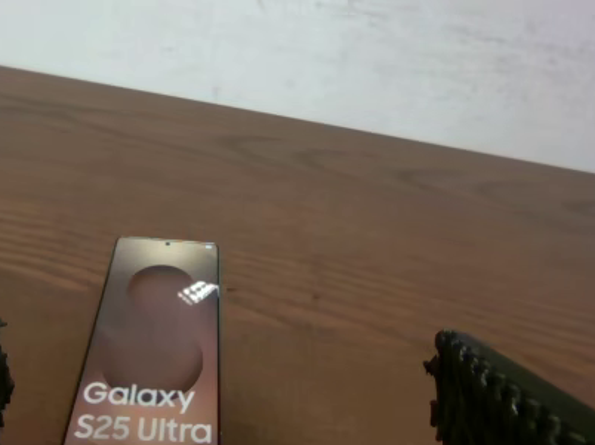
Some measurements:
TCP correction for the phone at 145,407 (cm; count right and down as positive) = [-4, 14]
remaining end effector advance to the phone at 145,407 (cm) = 10
